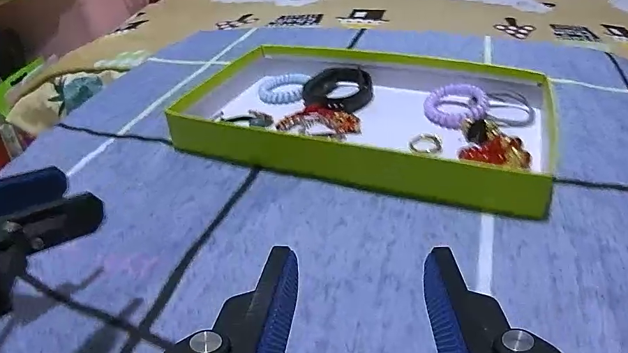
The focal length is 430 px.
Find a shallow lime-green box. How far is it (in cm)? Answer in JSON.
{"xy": [479, 185], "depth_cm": 24.0}
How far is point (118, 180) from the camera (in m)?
0.288
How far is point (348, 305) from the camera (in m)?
0.198
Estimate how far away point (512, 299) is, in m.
0.193
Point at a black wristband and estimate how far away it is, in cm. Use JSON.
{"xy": [316, 91], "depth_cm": 36.9}
